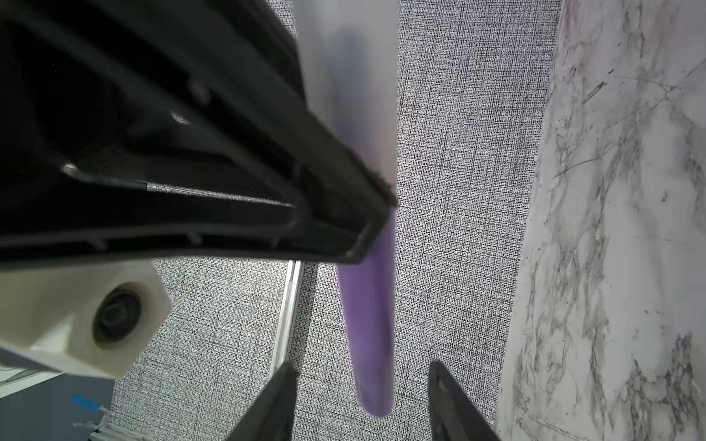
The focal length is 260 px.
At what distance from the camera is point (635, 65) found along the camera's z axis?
0.29 metres

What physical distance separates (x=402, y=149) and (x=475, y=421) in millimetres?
599

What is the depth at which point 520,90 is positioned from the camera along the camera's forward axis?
566 mm

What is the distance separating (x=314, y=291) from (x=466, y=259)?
1.173 feet

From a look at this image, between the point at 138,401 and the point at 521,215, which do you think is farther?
the point at 138,401

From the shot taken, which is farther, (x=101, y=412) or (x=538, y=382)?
(x=101, y=412)

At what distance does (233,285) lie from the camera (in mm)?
679

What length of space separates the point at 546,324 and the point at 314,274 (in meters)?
0.46

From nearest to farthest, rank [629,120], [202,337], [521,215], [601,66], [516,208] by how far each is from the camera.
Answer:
[629,120] < [601,66] < [521,215] < [516,208] < [202,337]

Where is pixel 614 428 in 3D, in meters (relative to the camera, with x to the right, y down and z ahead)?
(0.244, 0.182, 0.238)

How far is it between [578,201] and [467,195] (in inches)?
9.60

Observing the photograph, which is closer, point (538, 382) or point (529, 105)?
point (538, 382)

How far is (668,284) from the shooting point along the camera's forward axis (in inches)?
8.44

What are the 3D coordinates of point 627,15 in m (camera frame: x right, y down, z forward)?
(0.333, -0.233, 0.316)

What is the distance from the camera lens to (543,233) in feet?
1.36

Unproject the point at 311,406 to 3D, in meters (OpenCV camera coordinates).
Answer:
(-0.097, 0.415, 0.628)

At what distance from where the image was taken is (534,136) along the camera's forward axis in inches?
20.44

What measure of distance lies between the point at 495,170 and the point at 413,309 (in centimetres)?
33.8

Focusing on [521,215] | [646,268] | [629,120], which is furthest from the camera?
[521,215]

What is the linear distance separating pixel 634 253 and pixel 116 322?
0.39m

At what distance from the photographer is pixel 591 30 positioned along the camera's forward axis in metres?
0.38

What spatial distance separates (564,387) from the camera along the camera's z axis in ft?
1.02

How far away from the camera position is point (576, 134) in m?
0.38
